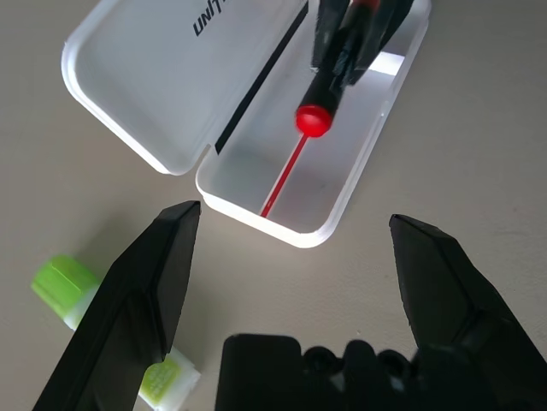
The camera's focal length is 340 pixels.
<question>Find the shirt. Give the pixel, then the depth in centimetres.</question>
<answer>No shirt in view, so I can't say.</answer>
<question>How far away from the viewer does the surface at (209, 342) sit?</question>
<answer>18.2 centimetres</answer>
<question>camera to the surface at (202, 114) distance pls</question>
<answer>20.4 centimetres</answer>
